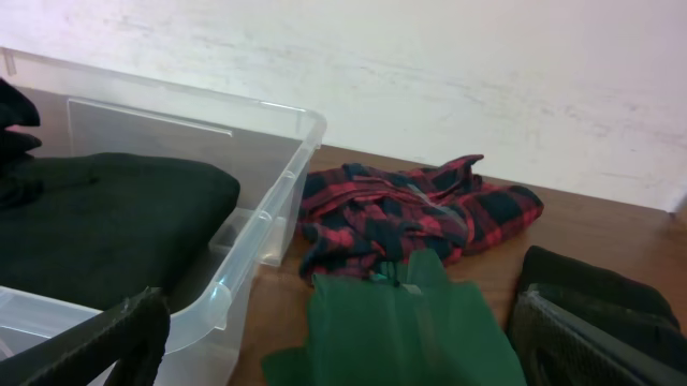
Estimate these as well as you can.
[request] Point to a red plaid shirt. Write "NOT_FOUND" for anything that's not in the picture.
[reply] (418, 214)
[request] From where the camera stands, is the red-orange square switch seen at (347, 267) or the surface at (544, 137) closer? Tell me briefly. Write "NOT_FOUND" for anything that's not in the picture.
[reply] NOT_FOUND
